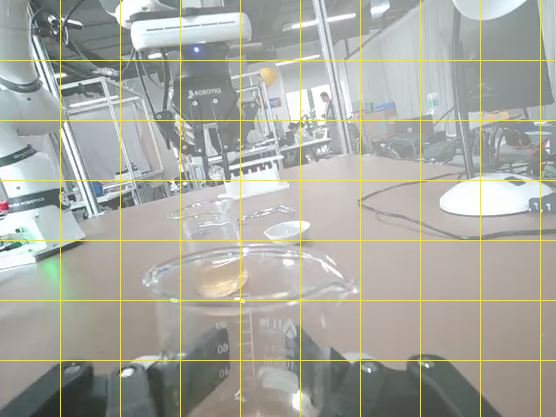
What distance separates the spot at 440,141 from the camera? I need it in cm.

119.9 cm.

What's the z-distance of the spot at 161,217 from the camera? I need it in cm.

101.5 cm.

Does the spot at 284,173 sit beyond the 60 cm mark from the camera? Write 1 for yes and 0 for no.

1

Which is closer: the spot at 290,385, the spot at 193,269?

The spot at 290,385.

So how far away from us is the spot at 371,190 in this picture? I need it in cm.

74.1 cm.

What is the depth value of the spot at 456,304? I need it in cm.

27.0 cm.

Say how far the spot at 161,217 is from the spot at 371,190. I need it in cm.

62.3 cm.

